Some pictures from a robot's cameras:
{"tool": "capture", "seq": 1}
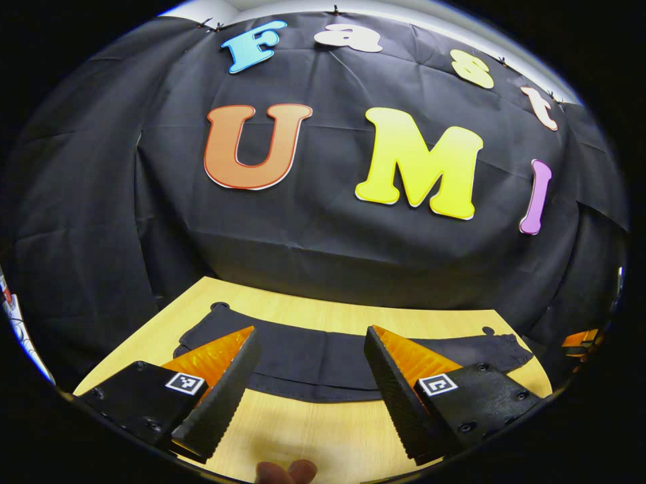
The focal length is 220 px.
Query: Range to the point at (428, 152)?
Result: In this image, the depth of the point at (428, 152) is roughly 46.2cm.
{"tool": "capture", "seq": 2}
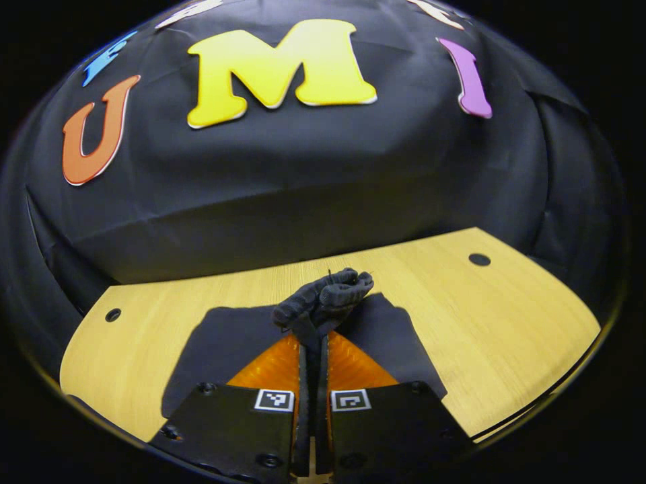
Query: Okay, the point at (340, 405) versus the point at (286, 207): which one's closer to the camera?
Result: When the point at (340, 405) and the point at (286, 207) are compared by distance to the camera, the closer is the point at (340, 405).
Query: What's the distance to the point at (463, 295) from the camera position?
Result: From the lens, the point at (463, 295) is about 29.9cm away.
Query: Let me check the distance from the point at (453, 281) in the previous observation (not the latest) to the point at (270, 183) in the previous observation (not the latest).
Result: Going straight from the point at (453, 281) in the previous observation (not the latest) to the point at (270, 183) in the previous observation (not the latest) covers 62.8cm.
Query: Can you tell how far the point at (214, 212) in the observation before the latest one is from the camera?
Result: The estimated depth of the point at (214, 212) in the observation before the latest one from the camera is 55.2cm.
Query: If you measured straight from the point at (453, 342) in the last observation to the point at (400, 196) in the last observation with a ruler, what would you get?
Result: Between the point at (453, 342) in the last observation and the point at (400, 196) in the last observation, the distance is 32.6cm.
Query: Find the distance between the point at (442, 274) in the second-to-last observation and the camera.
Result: The point at (442, 274) in the second-to-last observation lies at roughly 56.3cm from the camera.
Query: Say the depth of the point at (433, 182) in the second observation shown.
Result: The point at (433, 182) in the second observation shown is at a depth of 41.4cm.
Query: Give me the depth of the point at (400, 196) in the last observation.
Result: Seen from the camera, the point at (400, 196) in the last observation lies at a depth of 41.7cm.
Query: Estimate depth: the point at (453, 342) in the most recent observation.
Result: The z-distance from the camera to the point at (453, 342) in the most recent observation is 21.9cm.
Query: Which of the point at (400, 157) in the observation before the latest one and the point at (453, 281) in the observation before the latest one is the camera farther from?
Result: Looking at the point at (400, 157) in the observation before the latest one and the point at (453, 281) in the observation before the latest one, the one further back is the point at (453, 281) in the observation before the latest one.
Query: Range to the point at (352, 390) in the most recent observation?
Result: From the lens, the point at (352, 390) in the most recent observation is about 7.0cm away.
